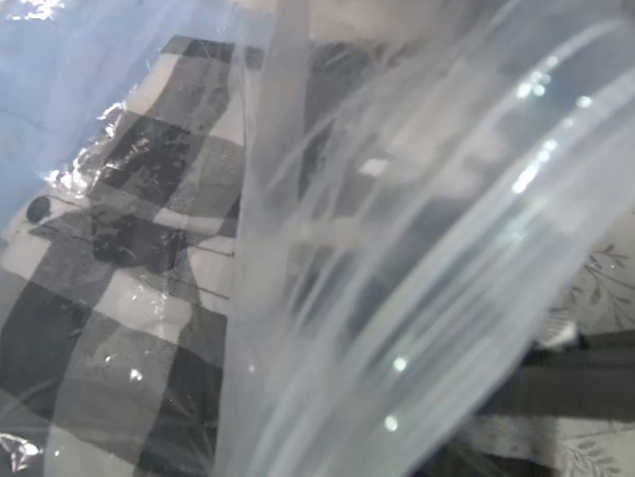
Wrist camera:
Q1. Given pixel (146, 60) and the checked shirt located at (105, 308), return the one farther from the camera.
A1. Pixel (146, 60) is further.

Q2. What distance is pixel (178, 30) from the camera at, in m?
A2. Its depth is about 0.305 m.

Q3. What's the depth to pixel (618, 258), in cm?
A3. It's about 33.6 cm away.

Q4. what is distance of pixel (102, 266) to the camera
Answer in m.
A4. Its depth is about 0.249 m.

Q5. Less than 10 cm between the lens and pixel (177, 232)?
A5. nope

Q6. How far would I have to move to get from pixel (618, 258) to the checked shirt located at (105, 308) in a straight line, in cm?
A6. approx 27.3 cm

